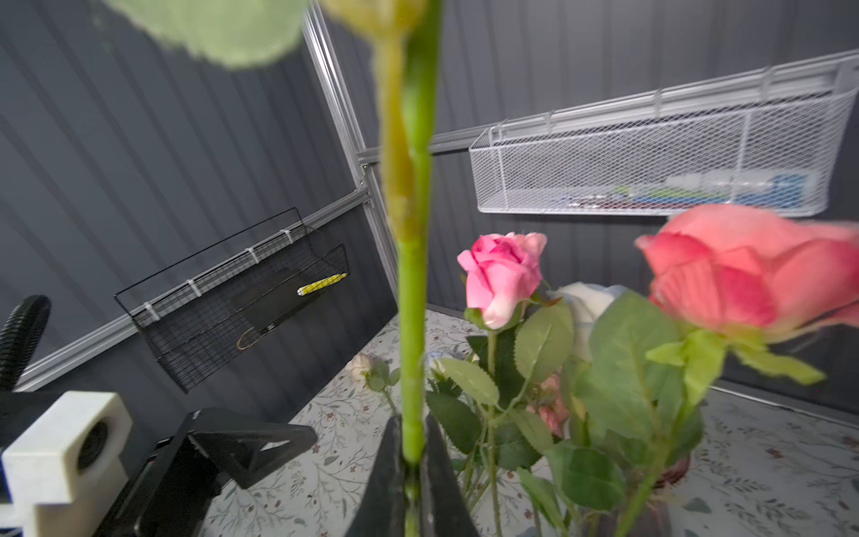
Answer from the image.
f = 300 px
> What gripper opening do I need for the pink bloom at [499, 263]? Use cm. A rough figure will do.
Somewhere near 5 centimeters.
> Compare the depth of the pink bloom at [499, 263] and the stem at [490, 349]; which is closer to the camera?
The pink bloom.
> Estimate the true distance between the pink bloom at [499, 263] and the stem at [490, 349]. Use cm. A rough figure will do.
~7 centimeters
